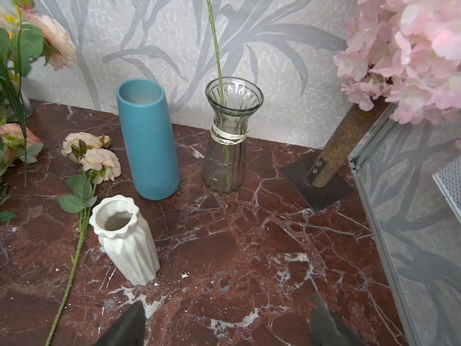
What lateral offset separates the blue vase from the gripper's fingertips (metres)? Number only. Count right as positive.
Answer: -0.128
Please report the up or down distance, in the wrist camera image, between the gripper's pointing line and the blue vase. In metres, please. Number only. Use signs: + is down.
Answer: -0.023
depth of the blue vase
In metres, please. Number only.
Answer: 0.332
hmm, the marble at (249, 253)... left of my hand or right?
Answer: right
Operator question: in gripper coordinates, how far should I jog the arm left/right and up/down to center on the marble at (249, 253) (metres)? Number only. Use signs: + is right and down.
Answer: 0.043, 0.213
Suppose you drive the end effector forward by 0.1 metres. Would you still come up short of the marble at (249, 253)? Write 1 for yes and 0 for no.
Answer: 1
